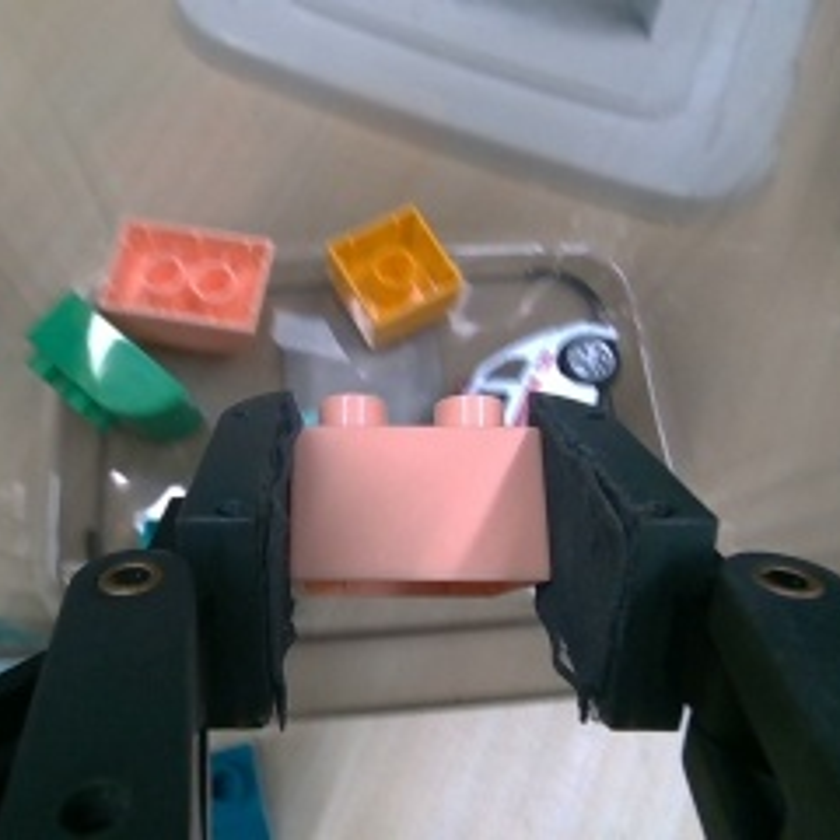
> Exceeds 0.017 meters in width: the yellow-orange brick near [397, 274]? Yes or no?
Yes
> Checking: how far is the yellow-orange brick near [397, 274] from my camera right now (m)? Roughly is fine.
The depth of the yellow-orange brick near [397, 274] is 0.24 meters.
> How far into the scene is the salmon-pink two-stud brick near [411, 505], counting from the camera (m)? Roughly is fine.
The range from the camera to the salmon-pink two-stud brick near [411, 505] is 0.10 meters.
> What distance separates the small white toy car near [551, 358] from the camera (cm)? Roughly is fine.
Looking through the camera, the small white toy car near [551, 358] is about 21 centimeters away.
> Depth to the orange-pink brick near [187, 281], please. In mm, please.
The camera is separated from the orange-pink brick near [187, 281] by 231 millimeters.
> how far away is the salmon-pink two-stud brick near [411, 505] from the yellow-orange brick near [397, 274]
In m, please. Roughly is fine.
Measured in 3D, the distance from the yellow-orange brick near [397, 274] to the salmon-pink two-stud brick near [411, 505] is 0.15 meters.
